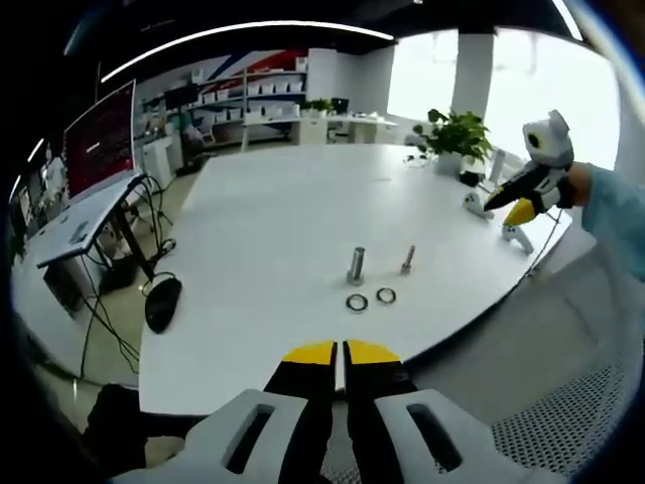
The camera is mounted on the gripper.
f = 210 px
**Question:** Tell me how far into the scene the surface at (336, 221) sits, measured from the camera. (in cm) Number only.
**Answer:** 51.6

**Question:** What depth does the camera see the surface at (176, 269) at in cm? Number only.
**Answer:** 35.6

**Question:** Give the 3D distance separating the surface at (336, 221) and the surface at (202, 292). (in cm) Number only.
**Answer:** 34.1

